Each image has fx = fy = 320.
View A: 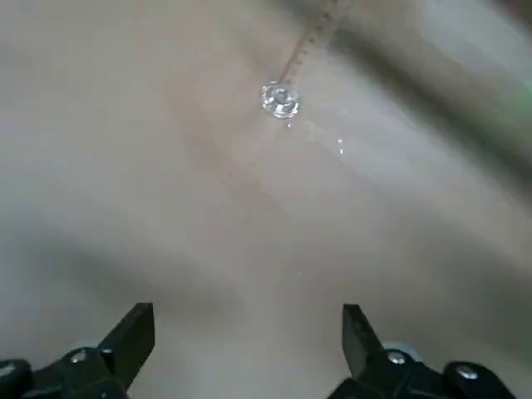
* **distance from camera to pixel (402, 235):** 44 cm
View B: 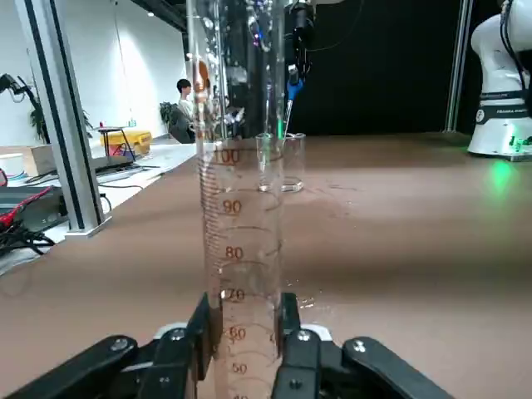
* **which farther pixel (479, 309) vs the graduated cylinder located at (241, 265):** pixel (479, 309)
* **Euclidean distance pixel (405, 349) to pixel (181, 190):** 61 cm
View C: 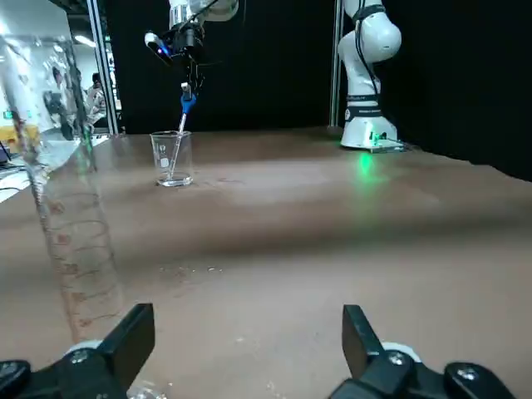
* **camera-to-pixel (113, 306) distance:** 18 cm
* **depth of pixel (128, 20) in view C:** 144 cm
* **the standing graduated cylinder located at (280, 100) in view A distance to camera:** 46 cm
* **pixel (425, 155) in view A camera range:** 53 cm
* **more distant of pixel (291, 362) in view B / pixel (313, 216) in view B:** pixel (313, 216) in view B
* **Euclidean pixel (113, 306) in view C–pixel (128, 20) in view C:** 163 cm
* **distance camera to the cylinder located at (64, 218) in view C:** 15 cm
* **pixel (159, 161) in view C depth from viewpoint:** 75 cm
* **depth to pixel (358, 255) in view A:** 40 cm
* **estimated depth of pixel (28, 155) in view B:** 89 cm
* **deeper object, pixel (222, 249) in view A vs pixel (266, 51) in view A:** pixel (266, 51) in view A
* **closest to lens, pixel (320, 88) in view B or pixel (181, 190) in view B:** pixel (181, 190) in view B
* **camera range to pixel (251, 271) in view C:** 40 cm
